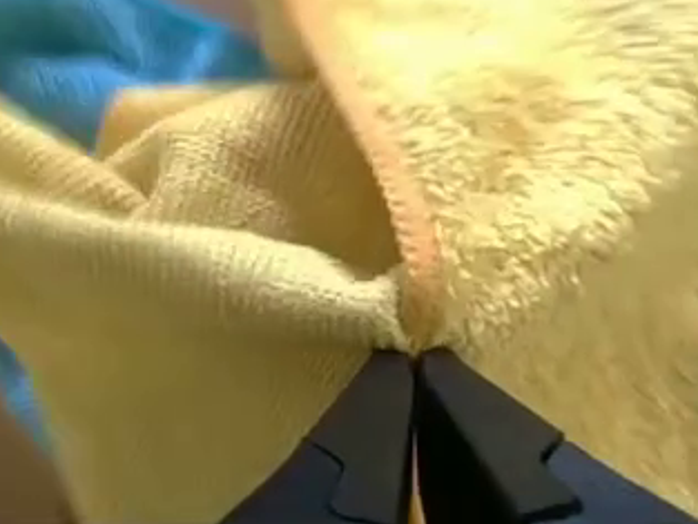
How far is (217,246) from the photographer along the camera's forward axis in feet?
0.364

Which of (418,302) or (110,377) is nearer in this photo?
(418,302)

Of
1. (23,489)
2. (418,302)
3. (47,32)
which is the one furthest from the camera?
(23,489)

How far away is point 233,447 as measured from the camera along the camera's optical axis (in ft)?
0.399

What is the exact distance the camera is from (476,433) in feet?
0.247

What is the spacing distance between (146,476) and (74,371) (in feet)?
0.077

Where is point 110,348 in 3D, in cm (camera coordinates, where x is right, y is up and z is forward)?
(-4.2, -1.5, 12.7)

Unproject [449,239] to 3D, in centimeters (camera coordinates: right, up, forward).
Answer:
(1.5, 0.3, 10.5)

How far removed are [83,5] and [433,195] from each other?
0.119 meters

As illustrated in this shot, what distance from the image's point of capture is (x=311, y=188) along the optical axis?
122 mm

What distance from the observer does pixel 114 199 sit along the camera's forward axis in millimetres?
129

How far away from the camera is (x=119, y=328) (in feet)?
0.404

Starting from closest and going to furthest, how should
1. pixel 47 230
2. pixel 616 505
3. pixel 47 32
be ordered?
pixel 616 505 → pixel 47 230 → pixel 47 32

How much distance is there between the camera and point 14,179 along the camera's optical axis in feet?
0.448

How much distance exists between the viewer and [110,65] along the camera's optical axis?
0.183 meters

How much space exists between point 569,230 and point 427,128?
0.027 meters

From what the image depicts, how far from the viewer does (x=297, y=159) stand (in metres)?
0.123

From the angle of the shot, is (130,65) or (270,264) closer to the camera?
(270,264)

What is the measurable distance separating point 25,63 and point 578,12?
0.131 m

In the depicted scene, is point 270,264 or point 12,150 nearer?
point 270,264

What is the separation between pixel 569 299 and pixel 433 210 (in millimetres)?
27

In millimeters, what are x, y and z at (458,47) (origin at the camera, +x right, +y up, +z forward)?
(19, 37, 123)
